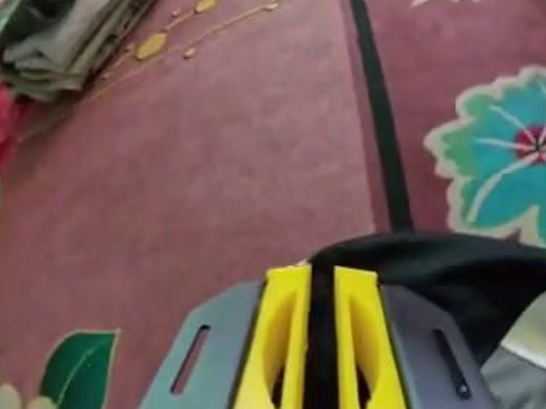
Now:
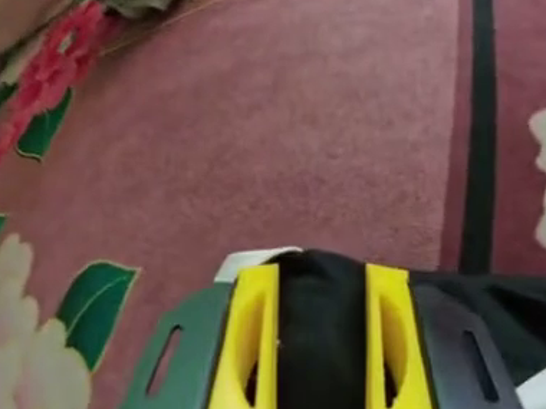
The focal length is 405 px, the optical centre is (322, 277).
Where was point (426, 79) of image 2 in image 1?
[335, 123]
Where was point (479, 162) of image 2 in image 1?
[392, 181]
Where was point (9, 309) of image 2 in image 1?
out of view
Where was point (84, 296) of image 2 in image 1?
[66, 368]
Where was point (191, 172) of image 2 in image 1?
[148, 235]
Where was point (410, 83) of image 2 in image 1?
[323, 128]
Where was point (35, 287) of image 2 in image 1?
[8, 373]
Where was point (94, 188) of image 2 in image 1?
[49, 268]
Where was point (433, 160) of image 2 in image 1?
[356, 186]
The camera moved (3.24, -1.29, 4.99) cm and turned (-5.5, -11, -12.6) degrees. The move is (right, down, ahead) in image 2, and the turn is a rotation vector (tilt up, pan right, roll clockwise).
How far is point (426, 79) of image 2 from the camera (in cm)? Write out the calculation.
Same point in image 1: (335, 123)
Lens distortion: too large to triangulate
Estimated depth ≈ 24.7 cm
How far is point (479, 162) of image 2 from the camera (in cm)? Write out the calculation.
Same point in image 1: (392, 181)
Lens distortion: too large to triangulate
Estimated depth ≈ 21.3 cm
